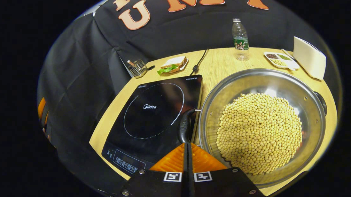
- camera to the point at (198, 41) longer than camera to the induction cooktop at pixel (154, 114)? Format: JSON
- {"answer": true}
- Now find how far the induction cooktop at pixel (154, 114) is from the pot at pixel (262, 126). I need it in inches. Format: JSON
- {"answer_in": 9.5}
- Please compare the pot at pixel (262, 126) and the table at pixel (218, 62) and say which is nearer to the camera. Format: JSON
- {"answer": "pot"}
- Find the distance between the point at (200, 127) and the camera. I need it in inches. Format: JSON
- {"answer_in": 6.3}
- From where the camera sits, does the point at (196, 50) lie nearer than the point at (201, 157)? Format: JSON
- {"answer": false}
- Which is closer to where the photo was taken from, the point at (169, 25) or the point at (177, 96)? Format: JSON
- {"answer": "point at (177, 96)"}
